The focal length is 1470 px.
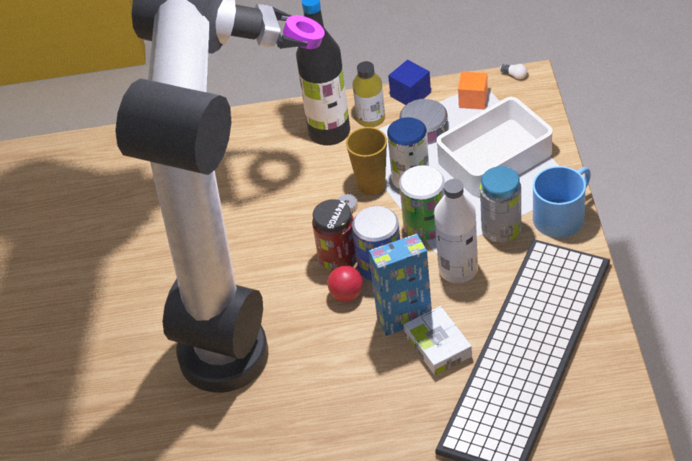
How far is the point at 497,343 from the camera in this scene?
2.261 m

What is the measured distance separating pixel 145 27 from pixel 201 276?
0.398 metres

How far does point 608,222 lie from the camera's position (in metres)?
3.471

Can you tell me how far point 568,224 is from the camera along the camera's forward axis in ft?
7.833

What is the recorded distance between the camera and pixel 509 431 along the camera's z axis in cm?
215.3

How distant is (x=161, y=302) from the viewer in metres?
2.398

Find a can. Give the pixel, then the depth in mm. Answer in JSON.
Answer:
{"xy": [428, 116], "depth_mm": 2576}

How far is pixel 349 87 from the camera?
12.663 ft

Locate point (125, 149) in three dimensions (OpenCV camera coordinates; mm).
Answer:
(-293, -108, 1947)

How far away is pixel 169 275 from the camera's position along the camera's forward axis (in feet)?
7.991

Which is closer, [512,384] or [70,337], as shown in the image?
[512,384]

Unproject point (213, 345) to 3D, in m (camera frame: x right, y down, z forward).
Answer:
(-0.199, 0.172, 2.193)

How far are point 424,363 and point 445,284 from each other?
16.0 centimetres

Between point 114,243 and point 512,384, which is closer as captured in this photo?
point 512,384

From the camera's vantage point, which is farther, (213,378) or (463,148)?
(463,148)

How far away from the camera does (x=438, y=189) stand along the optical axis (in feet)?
7.736

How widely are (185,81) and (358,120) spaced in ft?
2.249

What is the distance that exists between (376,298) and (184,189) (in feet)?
1.400
